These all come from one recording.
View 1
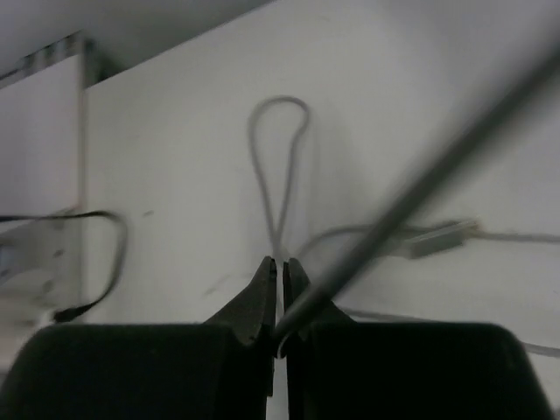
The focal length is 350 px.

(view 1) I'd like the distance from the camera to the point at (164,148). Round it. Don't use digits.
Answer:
thirty-one centimetres
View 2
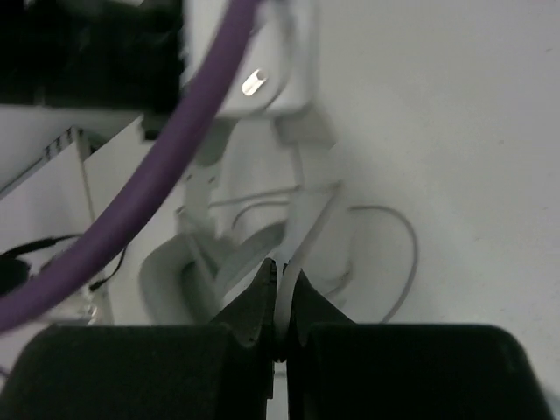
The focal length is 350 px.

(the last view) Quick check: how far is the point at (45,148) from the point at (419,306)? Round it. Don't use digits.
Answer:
seventy-three centimetres
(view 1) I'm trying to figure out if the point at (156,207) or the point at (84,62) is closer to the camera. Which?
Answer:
the point at (156,207)
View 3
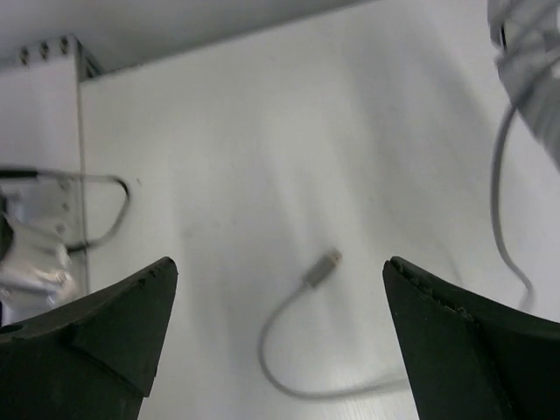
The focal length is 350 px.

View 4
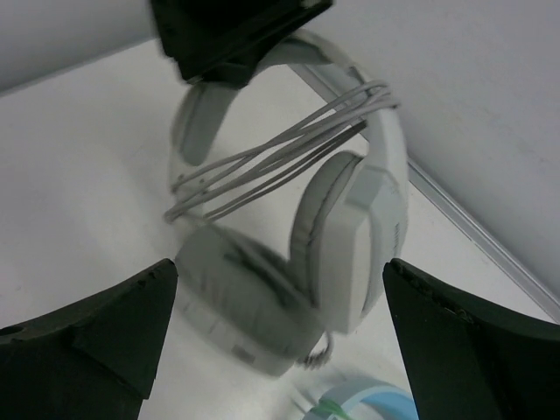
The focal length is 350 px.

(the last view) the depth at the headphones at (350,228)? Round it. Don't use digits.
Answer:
eighteen centimetres
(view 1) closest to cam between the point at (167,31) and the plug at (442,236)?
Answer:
the plug at (442,236)
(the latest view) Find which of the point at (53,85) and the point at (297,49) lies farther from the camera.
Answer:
the point at (53,85)
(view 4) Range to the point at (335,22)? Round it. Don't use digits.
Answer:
sixty centimetres
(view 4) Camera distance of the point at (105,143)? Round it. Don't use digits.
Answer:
forty-eight centimetres
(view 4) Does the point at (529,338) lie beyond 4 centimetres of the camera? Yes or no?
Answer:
yes
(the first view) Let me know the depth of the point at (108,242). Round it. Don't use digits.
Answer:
thirty centimetres
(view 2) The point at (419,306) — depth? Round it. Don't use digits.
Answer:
thirty-three centimetres
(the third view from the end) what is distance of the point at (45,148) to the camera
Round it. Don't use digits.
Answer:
sixty-seven centimetres
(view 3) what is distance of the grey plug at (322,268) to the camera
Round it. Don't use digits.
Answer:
thirty-five centimetres
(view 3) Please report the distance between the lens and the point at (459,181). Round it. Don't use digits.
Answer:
thirty-seven centimetres
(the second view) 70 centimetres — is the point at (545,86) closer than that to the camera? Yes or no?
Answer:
yes
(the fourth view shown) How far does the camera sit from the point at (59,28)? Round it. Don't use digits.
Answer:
fifty-eight centimetres
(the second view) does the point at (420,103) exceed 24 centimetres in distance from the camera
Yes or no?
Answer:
yes
